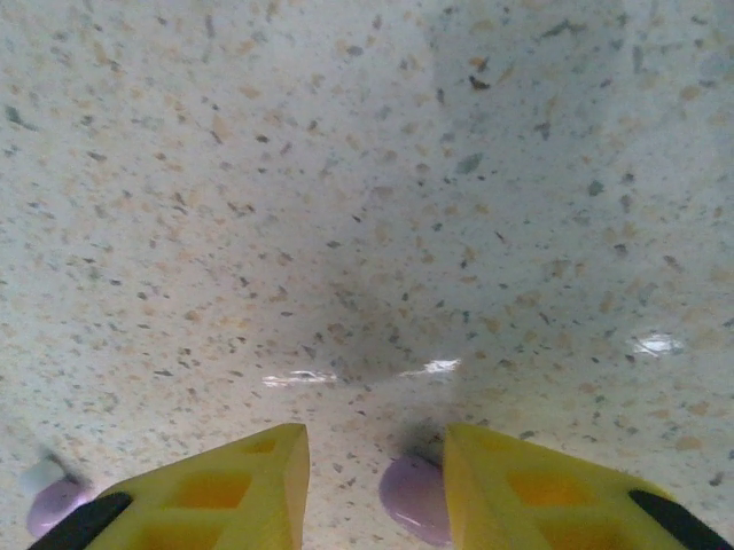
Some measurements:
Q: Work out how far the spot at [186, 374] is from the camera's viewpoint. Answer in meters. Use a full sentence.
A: Along the camera's viewing axis, the spot at [186, 374] is 0.115 meters out.
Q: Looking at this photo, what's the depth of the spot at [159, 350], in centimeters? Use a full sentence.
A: Measured from the camera, the spot at [159, 350] is 11.5 centimeters away.
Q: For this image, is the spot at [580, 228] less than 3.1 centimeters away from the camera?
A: no
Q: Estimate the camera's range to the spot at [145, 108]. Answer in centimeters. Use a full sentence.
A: The spot at [145, 108] lies at roughly 8.8 centimeters from the camera.
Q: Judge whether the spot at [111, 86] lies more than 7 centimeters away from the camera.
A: yes
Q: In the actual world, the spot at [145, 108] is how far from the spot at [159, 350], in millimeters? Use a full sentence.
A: Taking depth into account, the spot at [145, 108] and the spot at [159, 350] are 59 millimeters apart.
